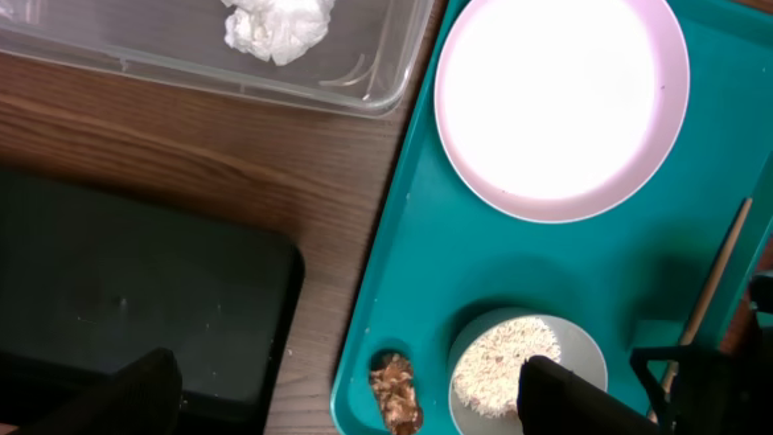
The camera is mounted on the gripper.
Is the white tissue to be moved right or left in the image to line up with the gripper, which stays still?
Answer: right
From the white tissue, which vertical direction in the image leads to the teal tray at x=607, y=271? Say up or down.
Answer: down
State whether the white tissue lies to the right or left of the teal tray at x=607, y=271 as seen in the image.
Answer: left
